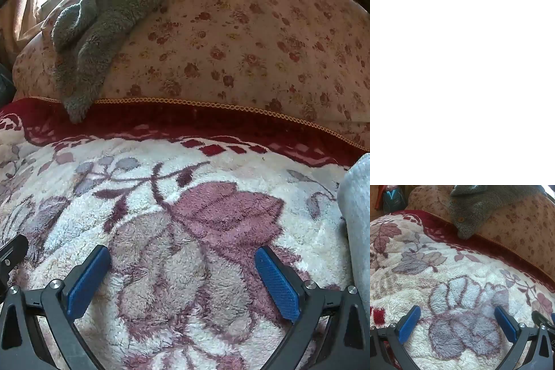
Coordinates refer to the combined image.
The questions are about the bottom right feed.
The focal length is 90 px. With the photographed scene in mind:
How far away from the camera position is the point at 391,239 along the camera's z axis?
0.177m

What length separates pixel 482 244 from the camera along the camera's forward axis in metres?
0.316

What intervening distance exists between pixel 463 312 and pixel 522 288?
0.514 ft

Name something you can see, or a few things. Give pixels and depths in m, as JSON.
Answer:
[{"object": "fleecy white blanket", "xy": [444, 264], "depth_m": 0.182}]

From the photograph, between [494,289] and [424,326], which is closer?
[424,326]

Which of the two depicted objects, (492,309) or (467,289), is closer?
(492,309)

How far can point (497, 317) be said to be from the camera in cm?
9.4

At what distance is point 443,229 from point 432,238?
0.248ft

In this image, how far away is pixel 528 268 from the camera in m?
0.291

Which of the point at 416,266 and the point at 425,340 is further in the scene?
the point at 416,266

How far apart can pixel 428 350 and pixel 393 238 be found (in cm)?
28.6

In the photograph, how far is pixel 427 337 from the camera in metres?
0.075

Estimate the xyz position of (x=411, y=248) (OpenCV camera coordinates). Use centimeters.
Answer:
(-15.5, -9.1, 22.4)

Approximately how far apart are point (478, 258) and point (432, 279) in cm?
14.8

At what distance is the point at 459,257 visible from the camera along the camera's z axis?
8.74 inches

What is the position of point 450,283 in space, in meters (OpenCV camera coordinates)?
(-0.020, 0.009, 0.142)

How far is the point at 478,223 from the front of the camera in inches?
11.50

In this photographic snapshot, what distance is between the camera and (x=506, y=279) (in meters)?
0.179
